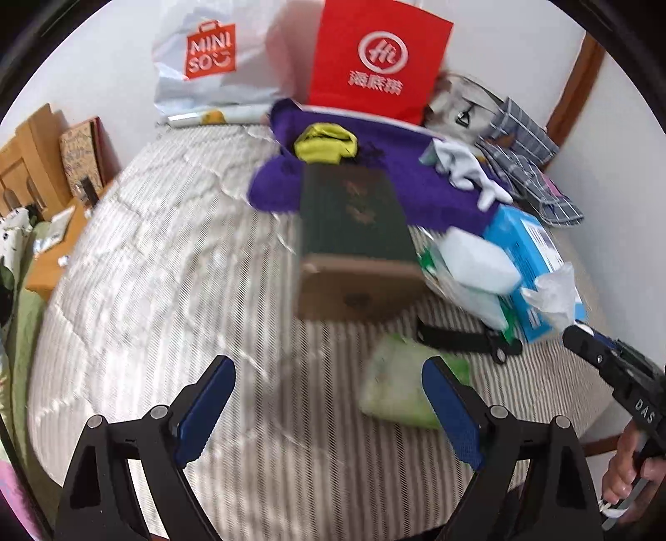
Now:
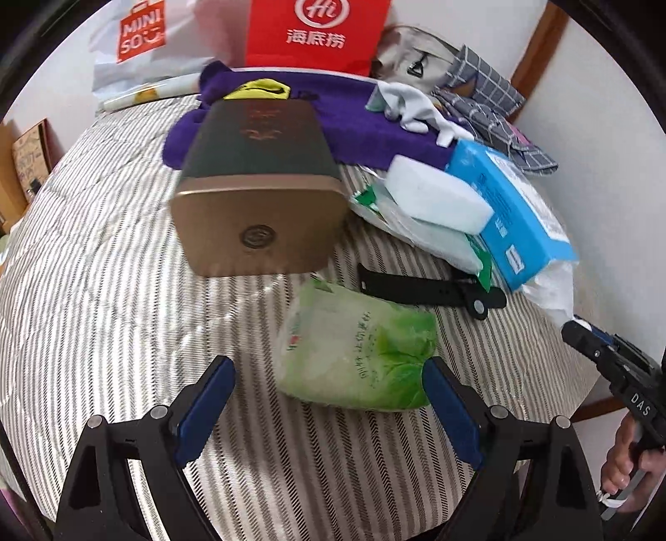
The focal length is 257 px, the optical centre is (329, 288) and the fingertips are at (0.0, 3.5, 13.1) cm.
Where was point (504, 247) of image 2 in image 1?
[526, 307]
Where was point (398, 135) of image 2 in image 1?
[453, 205]
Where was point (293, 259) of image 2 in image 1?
[374, 314]
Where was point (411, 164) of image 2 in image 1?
[462, 238]
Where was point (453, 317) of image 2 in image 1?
[480, 362]
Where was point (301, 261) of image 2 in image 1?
[376, 315]
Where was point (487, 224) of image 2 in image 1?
[515, 288]
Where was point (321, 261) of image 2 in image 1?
[390, 315]
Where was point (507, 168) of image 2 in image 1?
[537, 234]
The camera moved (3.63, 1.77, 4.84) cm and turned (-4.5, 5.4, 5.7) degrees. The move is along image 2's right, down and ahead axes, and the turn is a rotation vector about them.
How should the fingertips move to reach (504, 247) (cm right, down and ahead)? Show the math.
Match in image 1: (526, 307)
Lens distortion: too large to triangulate
Depth by eye ≈ 18.7 cm
Right of the camera ≈ 15.6 cm
Down from the camera ≈ -3.7 cm
From the fingertips = (right, down, depth) - fingertips = (15.6, -3.7, 18.7) - (0.0, 3.5, 13.1) = (15.6, -7.2, 5.6) cm
Would the fingertips close on that exact spot? no
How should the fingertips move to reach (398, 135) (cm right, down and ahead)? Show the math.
Match in image 1: (453, 205)
Lens distortion: too large to triangulate
Depth by eye ≈ 20.4 cm
Right of the camera ≈ 6.6 cm
Down from the camera ≈ -14.5 cm
From the fingertips = (right, down, depth) - fingertips = (6.6, -14.5, 20.4) - (0.0, 3.5, 13.1) = (6.6, -18.0, 7.3) cm
Would the fingertips close on that exact spot? no
